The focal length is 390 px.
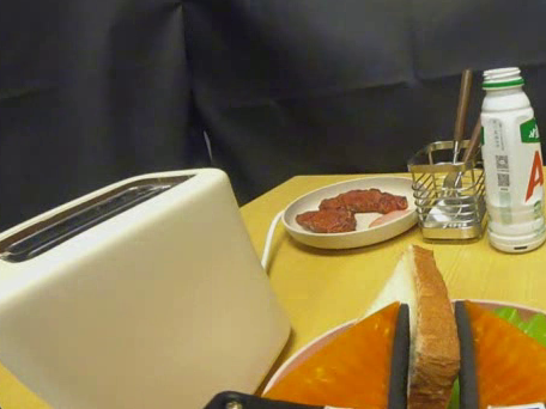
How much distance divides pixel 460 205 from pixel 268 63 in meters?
0.578

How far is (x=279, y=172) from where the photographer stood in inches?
35.34

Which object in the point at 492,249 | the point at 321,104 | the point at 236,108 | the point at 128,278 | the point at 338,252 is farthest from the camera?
the point at 236,108

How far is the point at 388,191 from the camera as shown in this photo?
0.576m

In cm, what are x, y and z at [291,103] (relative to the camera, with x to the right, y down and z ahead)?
(3.2, -23.9, 80.2)

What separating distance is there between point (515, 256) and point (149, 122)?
82.2 cm

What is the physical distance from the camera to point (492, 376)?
8.4cm

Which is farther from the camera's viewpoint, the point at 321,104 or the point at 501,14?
the point at 321,104

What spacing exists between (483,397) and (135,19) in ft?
3.282

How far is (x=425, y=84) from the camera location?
0.625 m

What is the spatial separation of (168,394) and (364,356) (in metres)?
0.152

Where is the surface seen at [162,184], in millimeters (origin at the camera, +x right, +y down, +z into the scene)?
(-81, -13, 276)

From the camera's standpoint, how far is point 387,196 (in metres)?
0.541

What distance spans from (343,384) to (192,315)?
151 mm

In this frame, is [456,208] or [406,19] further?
[406,19]

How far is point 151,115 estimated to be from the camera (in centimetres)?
89.0

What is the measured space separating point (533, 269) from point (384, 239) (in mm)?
183

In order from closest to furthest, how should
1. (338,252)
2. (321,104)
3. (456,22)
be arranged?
(338,252) < (456,22) < (321,104)

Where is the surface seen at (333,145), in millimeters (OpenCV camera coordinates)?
(121, -138, 784)

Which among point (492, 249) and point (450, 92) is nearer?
point (492, 249)

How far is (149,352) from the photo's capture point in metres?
0.196

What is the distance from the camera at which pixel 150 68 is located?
87.1cm

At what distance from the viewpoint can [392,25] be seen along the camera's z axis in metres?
0.619
